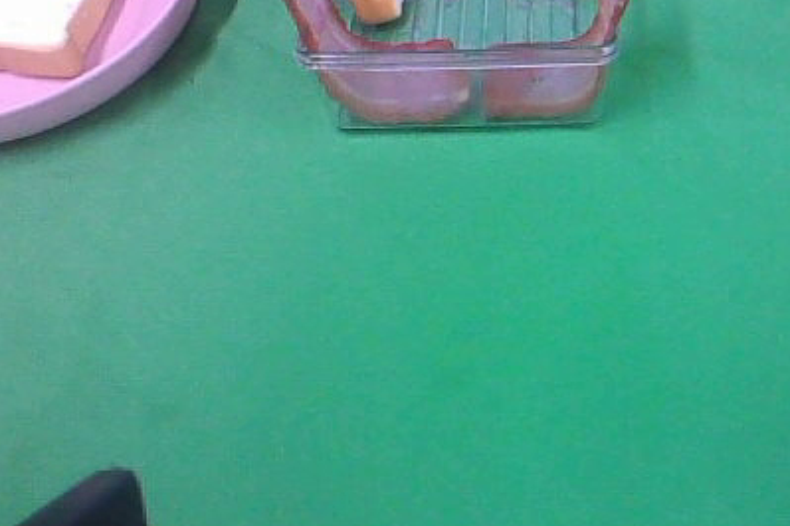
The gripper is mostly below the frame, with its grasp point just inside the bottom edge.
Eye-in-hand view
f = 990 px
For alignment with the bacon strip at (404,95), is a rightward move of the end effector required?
nope
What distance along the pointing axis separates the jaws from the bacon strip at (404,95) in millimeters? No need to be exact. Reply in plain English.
The bacon strip at (404,95): 317 mm.
